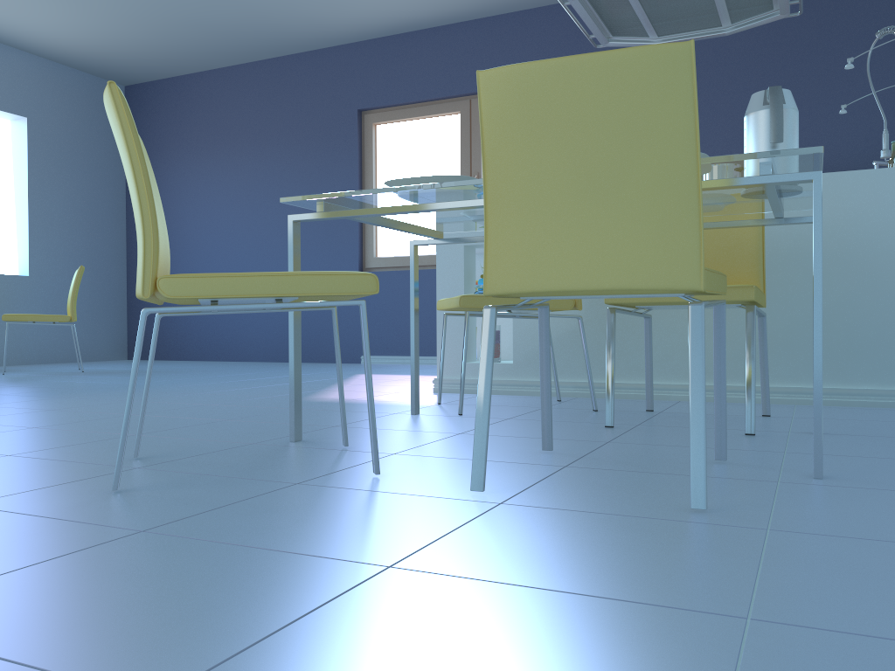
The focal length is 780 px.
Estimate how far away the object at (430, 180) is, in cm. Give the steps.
Endpoints: (388, 180), (474, 180)
Real span ≈ 20.3 cm
Apparent span = 474 - 388 = 86 px
Depth = focal length × real span / apparent span = 780 × 20.3 / 86 = 184.1 cm
